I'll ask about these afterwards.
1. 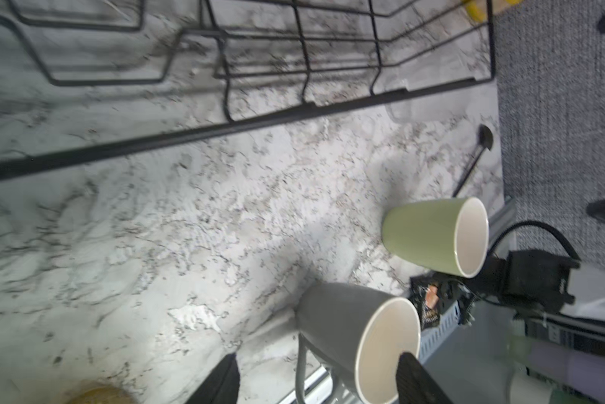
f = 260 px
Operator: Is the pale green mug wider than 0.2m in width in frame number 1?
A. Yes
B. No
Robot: B. No
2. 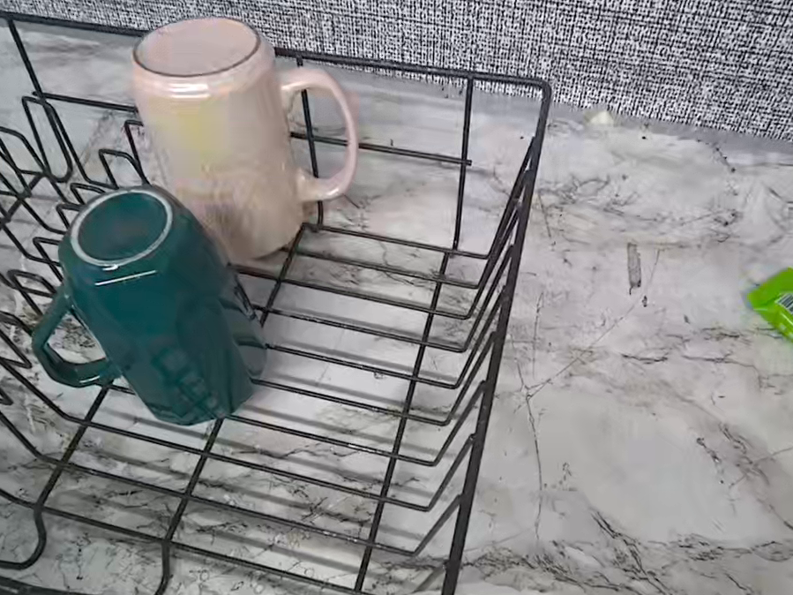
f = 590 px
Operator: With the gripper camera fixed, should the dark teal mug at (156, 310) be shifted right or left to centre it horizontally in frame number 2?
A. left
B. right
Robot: B. right
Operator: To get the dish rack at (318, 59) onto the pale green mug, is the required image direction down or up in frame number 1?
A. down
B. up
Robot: A. down
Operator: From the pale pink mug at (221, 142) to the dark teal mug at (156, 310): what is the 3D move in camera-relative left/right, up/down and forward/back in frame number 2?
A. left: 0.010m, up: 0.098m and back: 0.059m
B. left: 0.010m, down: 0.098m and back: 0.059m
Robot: B. left: 0.010m, down: 0.098m and back: 0.059m
